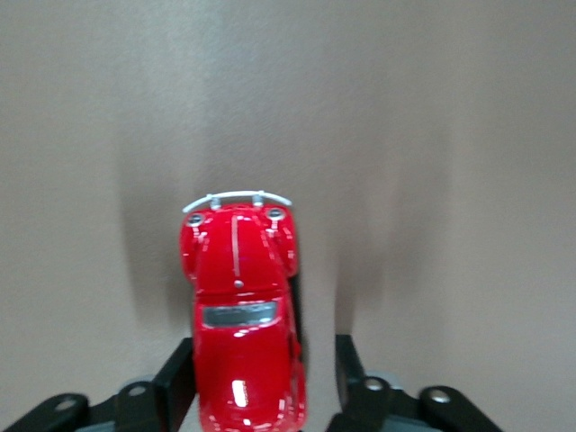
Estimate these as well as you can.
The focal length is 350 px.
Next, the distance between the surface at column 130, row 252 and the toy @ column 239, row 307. 5.7 cm.
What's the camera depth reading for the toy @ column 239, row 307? 12.1 cm.
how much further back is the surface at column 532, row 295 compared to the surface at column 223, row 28 2.4 cm.
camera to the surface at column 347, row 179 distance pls 15.0 cm.
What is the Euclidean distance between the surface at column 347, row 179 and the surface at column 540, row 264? 10.0 cm.
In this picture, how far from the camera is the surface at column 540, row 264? 16.1 cm.
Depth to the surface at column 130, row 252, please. 14.5 cm.
